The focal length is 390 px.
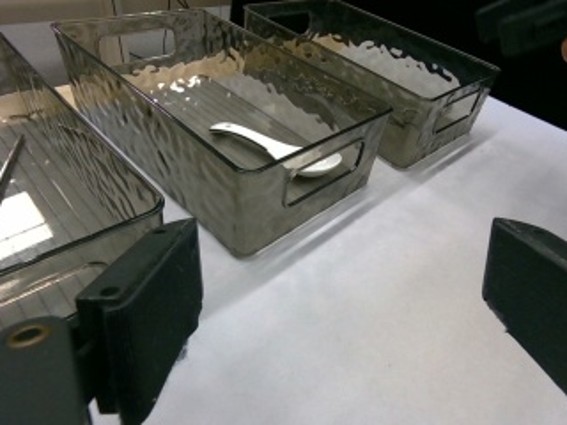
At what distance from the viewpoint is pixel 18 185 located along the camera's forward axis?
0.30 metres

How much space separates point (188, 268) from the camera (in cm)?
8.6

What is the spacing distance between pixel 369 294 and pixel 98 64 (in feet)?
0.86

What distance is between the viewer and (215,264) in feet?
0.86

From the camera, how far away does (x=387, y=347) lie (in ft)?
0.75

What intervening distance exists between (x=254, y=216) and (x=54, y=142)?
0.20m

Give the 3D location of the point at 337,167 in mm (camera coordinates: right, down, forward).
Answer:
(50, -41, 349)

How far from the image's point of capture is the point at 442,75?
440 millimetres

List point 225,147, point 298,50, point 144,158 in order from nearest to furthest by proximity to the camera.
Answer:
point 144,158 < point 225,147 < point 298,50

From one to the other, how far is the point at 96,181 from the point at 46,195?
52mm

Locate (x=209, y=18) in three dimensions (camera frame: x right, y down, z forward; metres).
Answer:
(-0.078, -0.208, 0.417)

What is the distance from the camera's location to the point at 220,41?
42.3 centimetres

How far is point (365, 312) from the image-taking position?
0.804 feet

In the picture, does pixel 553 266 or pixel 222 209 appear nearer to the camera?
pixel 553 266

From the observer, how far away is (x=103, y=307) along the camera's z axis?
6.1 centimetres

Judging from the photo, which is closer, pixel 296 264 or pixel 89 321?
pixel 89 321

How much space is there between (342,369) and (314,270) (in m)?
0.07

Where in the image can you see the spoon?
(279, 151)
